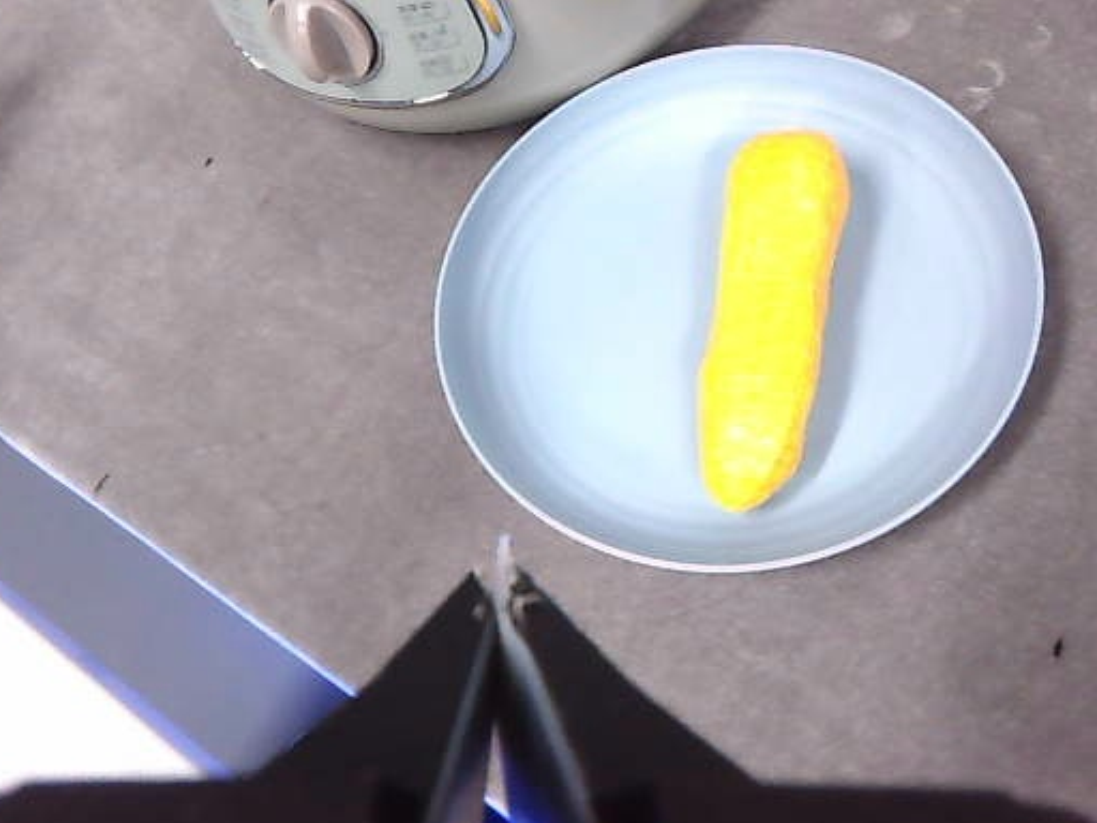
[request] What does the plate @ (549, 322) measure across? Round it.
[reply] About 20 cm.
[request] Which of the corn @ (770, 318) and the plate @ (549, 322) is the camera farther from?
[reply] The plate, I'd say.
